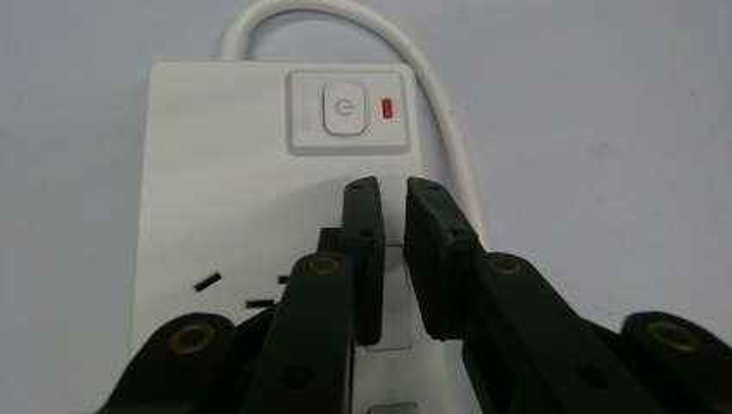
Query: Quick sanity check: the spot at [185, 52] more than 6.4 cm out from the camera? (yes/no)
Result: yes
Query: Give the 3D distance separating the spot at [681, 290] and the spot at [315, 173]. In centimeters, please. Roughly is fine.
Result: About 15 cm.
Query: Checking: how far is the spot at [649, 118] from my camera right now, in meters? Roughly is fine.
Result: It's about 0.16 m away.
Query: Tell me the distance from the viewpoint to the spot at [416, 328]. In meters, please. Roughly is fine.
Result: I'd estimate 0.11 m.
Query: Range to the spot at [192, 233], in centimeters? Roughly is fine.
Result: It's about 11 cm away.
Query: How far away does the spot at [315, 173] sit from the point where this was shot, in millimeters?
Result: The spot at [315, 173] sits about 115 mm away.
